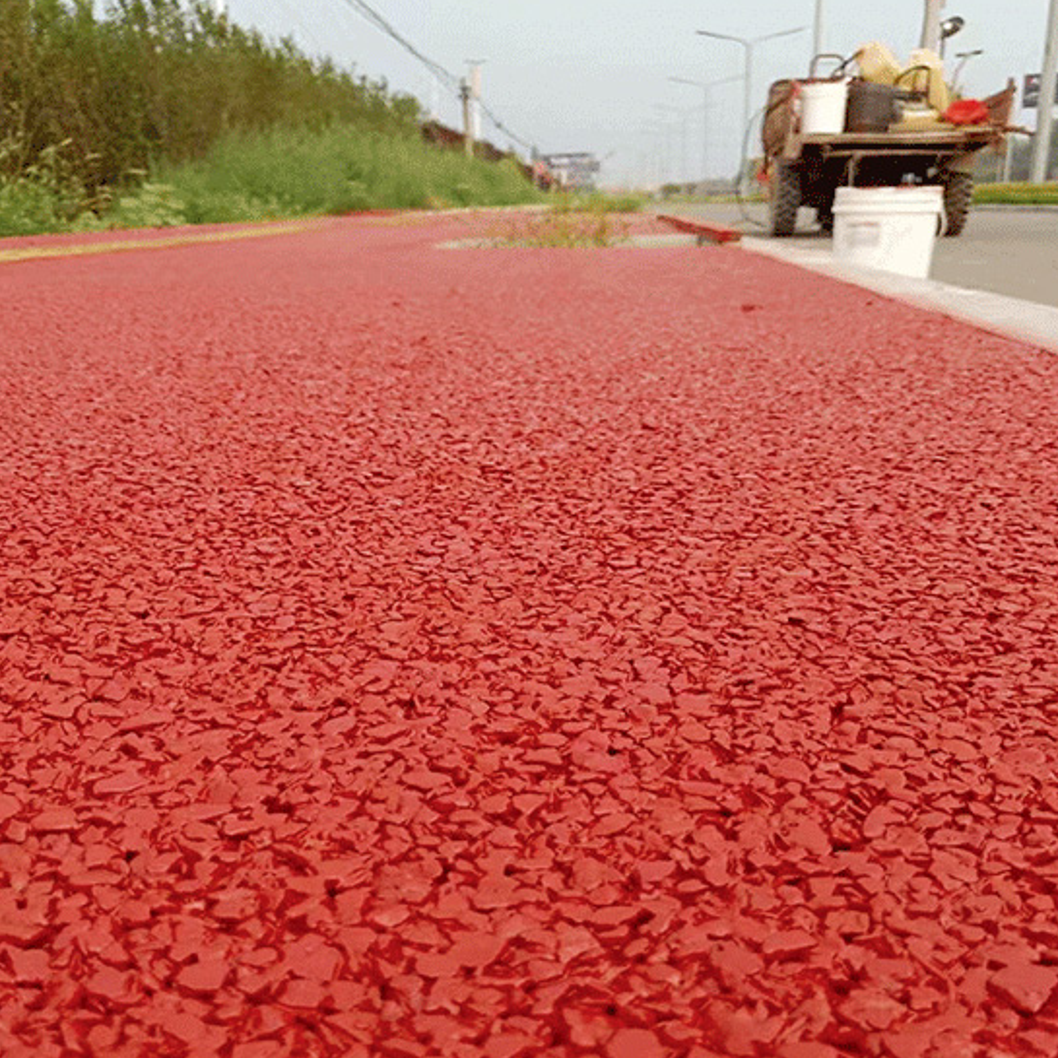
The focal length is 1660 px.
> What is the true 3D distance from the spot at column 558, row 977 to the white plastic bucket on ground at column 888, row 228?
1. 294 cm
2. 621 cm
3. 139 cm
1
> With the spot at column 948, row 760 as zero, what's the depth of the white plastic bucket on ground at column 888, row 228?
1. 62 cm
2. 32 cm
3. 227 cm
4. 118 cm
3
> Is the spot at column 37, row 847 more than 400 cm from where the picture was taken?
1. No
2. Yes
1
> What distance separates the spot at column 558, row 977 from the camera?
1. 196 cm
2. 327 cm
1
